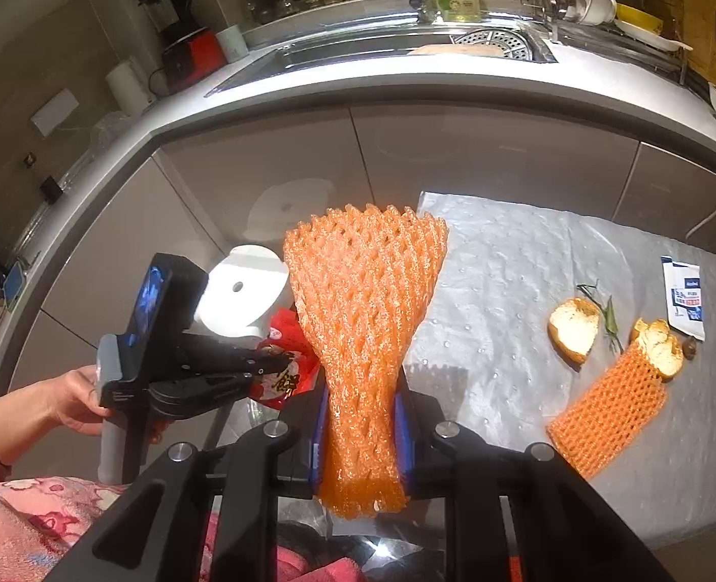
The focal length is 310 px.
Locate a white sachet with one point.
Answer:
[684, 297]

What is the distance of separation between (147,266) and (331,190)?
507 mm

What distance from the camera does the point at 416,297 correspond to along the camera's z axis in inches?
4.67

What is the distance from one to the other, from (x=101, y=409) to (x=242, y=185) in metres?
0.62

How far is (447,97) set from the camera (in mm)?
359

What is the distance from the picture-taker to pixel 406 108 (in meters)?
0.40

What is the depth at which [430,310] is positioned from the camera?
316 millimetres

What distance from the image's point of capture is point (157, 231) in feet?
2.22

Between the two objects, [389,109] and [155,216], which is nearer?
[389,109]

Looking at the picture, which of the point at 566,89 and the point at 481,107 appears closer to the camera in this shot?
the point at 566,89

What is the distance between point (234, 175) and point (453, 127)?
48.9cm

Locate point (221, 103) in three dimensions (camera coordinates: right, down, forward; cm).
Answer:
(-26.0, -35.7, 47.6)

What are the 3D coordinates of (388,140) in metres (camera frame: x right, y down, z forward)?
(0.049, -0.239, 0.457)

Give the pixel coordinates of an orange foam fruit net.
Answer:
(365,283)

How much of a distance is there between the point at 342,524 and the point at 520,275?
0.31 metres

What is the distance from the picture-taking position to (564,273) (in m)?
0.30

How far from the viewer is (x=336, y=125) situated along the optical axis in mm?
461

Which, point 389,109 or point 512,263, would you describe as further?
point 389,109

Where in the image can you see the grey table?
(501, 273)

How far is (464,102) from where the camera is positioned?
0.35 metres
